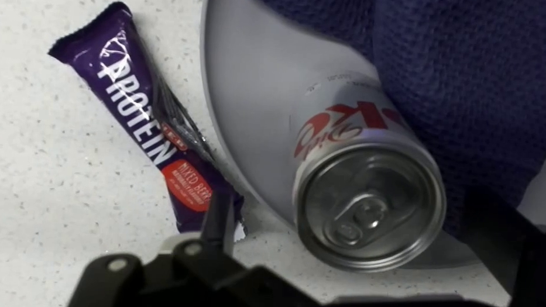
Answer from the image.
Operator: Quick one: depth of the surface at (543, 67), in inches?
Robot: It's about 8.3 in away.
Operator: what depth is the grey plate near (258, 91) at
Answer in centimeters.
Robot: Around 23.9 cm.
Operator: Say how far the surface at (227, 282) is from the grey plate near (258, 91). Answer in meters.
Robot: It comes to 0.158 m.
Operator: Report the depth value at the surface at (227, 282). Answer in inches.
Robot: Depth: 3.7 in.
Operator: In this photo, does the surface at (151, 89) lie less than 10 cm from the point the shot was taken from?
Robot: No
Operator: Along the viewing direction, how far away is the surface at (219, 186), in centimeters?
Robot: It's about 24.2 cm away.
